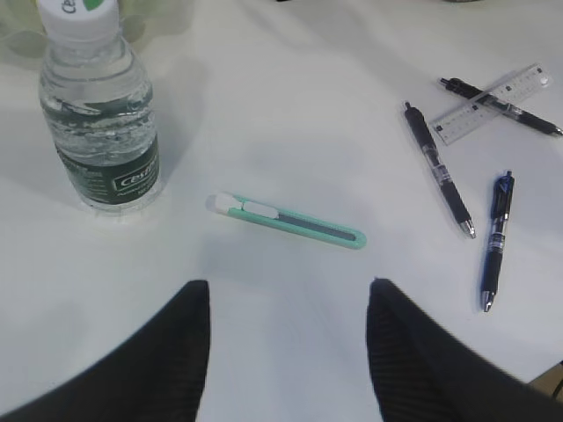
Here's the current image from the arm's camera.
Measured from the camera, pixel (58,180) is 0.328 metres away.
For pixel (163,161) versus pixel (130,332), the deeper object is pixel (163,161).
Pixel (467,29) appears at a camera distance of 0.514 metres.
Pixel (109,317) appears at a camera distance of 0.295 metres.
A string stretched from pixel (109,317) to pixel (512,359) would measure 0.308 metres.
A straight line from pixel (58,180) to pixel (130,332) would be 0.128 metres long.
